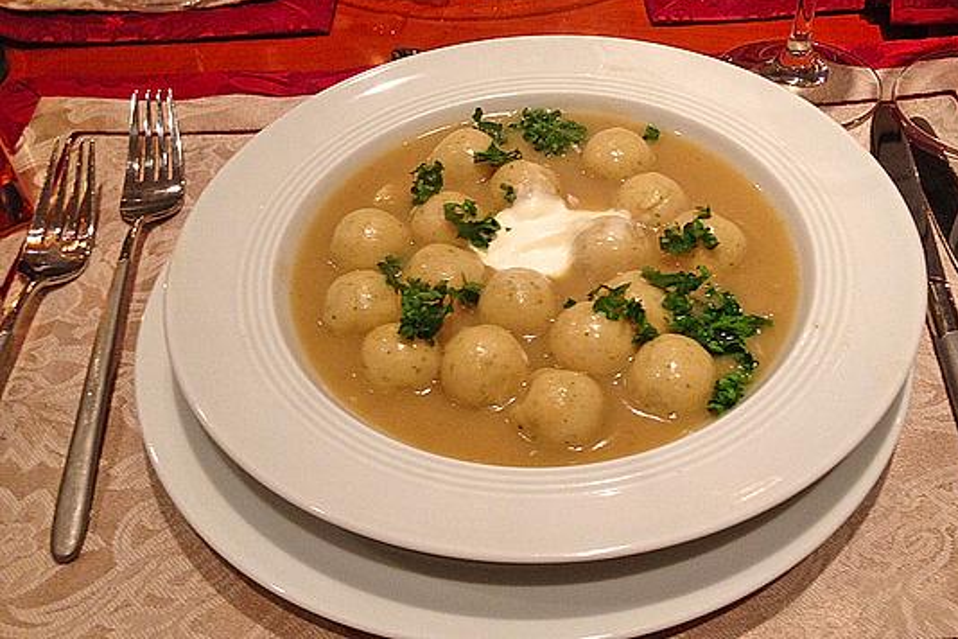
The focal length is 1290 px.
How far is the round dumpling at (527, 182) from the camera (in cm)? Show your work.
Edge pixels: (489, 189), (555, 175)
True span ≈ 2.5 cm
Span in the image = √((555 − 489)² + (189 − 175)²) = 67 px
Distance = focal length × true span ÷ span in the image = 1290 × 2.5 ÷ 67 = 48.1 cm
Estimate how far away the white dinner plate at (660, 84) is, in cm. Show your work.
Edge pixels: (164, 298), (924, 298)
True span ≈ 23.4 cm
Span in the image = 924 − 164 = 760 px
Distance = focal length × true span ÷ span in the image = 1290 × 23.4 ÷ 760 = 39.7 cm
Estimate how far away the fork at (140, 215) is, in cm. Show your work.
Edge pixels: (164, 92), (78, 557)
True span ≈ 17.1 cm
Span in the image = √((164 − 78)² + (557 − 92)²) = 473 px
Distance = focal length × true span ÷ span in the image = 1290 × 17.1 ÷ 473 = 46.6 cm
